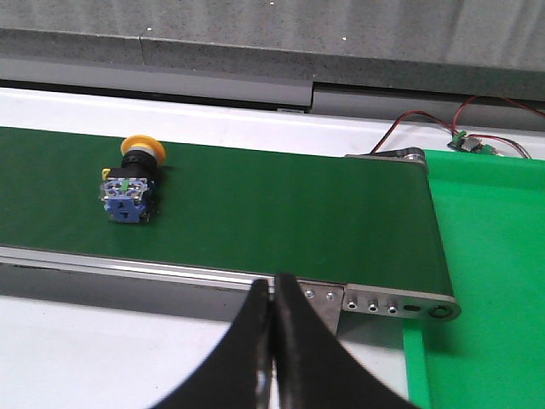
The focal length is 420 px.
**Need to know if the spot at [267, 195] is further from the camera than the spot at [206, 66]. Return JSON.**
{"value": false}

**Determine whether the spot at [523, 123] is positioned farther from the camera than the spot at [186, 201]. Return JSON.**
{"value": true}

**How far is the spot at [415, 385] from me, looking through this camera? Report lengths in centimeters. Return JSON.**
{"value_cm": 29.0}

